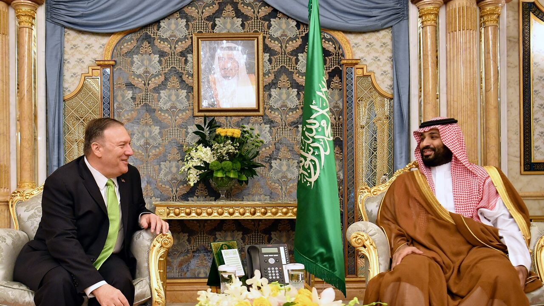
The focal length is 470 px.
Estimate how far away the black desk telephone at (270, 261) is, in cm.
299.0
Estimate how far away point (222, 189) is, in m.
3.959
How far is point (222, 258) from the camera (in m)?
3.088
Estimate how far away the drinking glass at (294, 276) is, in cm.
275.6
